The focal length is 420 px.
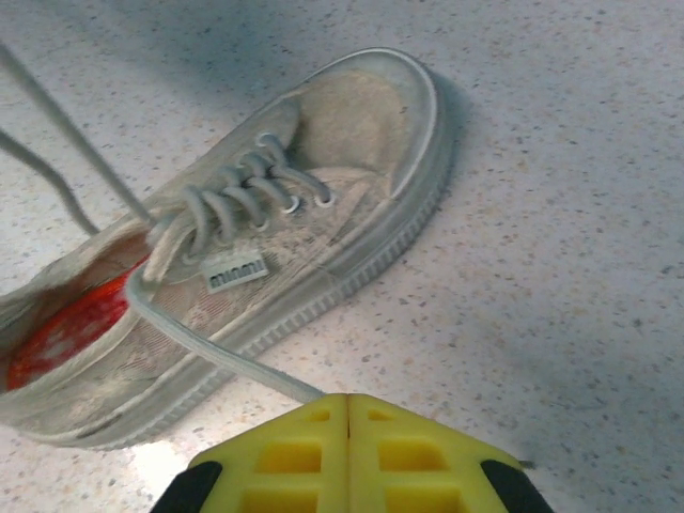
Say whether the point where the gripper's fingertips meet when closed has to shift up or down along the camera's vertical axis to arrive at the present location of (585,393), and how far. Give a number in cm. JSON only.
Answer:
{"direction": "down", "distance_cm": 2.6}

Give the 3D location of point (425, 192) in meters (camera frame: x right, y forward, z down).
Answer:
(0.041, 0.209, -0.034)

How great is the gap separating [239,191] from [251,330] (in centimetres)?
6.0

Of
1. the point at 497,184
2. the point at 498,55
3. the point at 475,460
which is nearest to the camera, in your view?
the point at 475,460

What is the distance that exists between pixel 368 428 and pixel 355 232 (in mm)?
119

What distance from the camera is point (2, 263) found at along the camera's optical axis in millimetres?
251

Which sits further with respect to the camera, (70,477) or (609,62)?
(609,62)

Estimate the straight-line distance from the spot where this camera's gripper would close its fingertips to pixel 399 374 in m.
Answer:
0.115

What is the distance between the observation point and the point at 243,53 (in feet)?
0.919

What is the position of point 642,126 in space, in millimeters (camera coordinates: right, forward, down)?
(165, 228, -74)

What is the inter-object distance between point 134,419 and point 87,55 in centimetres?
26.5

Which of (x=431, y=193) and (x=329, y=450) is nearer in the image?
(x=329, y=450)

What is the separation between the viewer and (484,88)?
0.814 ft

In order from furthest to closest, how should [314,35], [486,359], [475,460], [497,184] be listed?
[314,35] > [497,184] > [486,359] > [475,460]

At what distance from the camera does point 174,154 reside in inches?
10.26

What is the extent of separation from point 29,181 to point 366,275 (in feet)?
0.755

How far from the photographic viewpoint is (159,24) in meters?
0.299

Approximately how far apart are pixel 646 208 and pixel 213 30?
292 mm

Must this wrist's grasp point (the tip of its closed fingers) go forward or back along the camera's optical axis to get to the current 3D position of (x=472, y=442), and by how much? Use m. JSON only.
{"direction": "back", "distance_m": 0.025}

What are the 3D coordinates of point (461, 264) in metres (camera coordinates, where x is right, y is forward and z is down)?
(0.061, 0.216, 0.002)

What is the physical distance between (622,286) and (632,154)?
0.076m

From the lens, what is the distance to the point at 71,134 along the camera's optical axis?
0.276 meters

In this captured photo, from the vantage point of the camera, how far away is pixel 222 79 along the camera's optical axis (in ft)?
0.902

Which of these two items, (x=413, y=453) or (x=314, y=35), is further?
(x=314, y=35)

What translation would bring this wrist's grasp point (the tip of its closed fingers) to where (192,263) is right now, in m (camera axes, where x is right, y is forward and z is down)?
(-0.061, 0.072, -0.034)

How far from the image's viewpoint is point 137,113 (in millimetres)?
275

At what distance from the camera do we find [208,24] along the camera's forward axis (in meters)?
0.293
